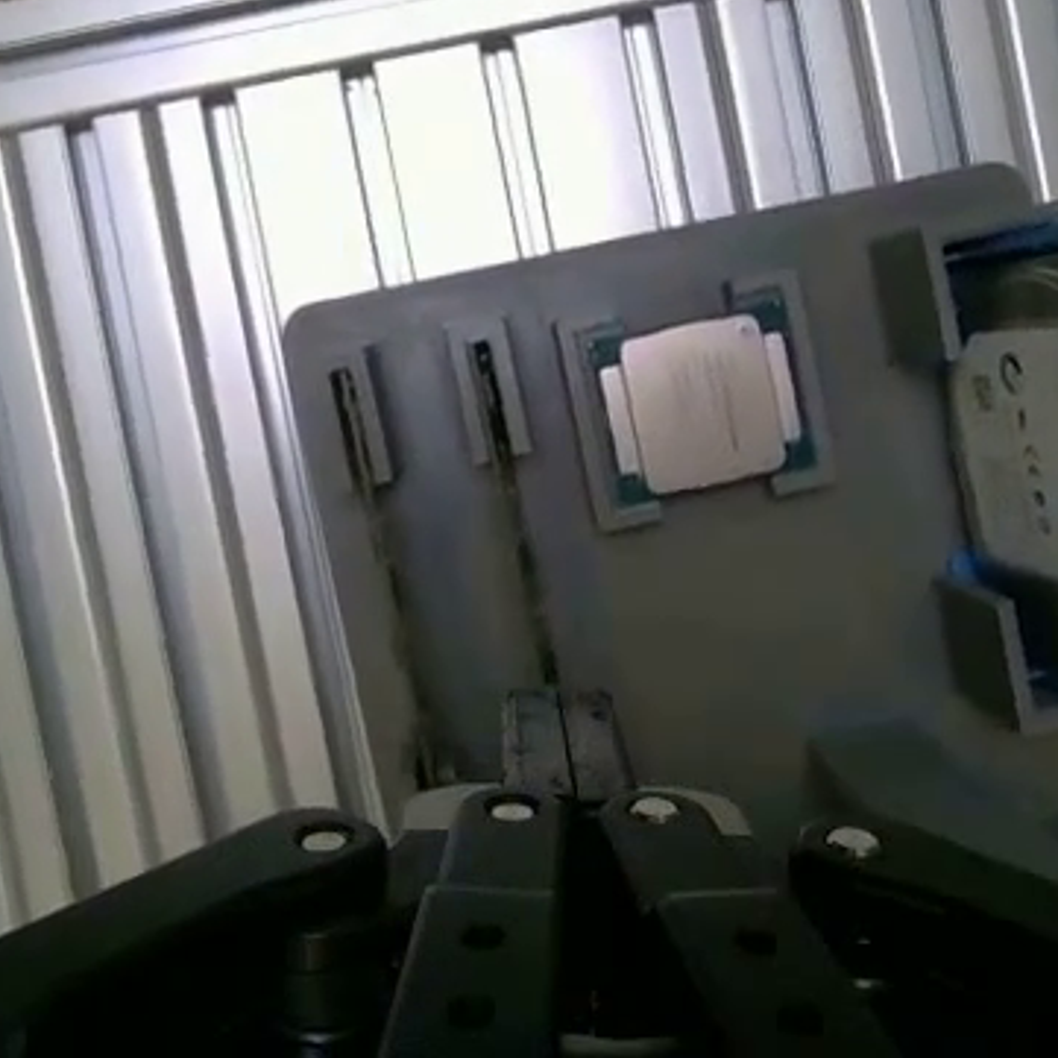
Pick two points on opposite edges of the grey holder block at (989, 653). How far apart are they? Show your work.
Real size ≈ 4.7 cm
Opposite edges: (938, 580), (1043, 731)
Size in the image = √((1043 - 938)² + (731 - 580)²) = 184 px
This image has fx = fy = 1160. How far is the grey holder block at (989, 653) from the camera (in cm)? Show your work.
Distance from the camera = focal length · real size / size in the image = 1160 · 4.7 / 184 = 29.6 cm
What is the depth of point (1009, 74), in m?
0.33
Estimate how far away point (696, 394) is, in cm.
30.1
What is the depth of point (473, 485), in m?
0.31
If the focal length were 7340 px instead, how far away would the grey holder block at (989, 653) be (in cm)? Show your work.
Distance from the camera = focal length · real size / size in the image = 7340 · 4.7 / 184 = 187.5 cm
